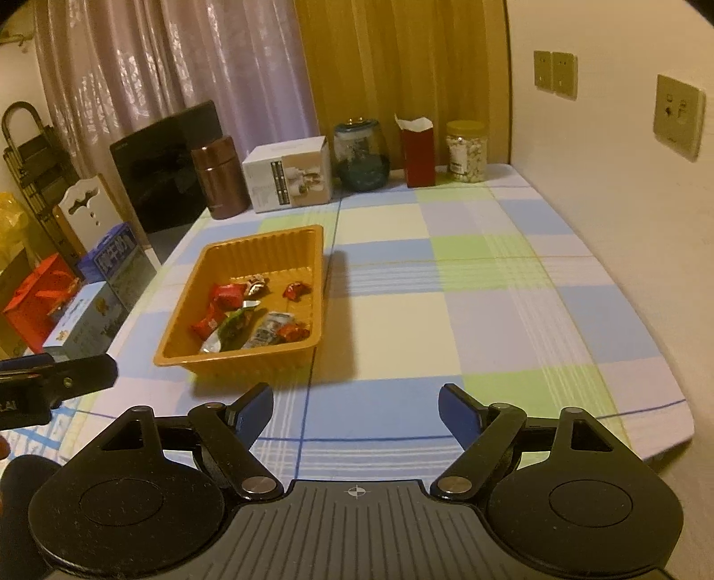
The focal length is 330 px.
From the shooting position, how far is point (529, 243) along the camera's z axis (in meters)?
0.516

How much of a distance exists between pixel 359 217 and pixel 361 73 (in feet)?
1.227

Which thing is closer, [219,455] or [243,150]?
[219,455]

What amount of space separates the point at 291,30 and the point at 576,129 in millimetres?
1353

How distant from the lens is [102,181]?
1.204m

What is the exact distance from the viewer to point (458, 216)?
0.613 meters

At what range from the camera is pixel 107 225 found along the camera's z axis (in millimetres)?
1244

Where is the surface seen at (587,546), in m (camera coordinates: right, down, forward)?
(0.038, 0.039, 0.034)

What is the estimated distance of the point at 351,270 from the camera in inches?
20.96

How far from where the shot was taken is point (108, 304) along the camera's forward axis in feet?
2.674

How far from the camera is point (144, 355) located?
0.447 metres

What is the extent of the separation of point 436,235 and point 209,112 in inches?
36.84

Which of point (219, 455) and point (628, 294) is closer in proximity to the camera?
point (219, 455)

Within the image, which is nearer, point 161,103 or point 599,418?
point 599,418

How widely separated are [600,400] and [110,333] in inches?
44.87

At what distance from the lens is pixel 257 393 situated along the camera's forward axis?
11.2 cm

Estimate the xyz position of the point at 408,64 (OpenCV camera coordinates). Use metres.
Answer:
(0.128, -0.582, 0.632)

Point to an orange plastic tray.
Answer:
[268, 239]
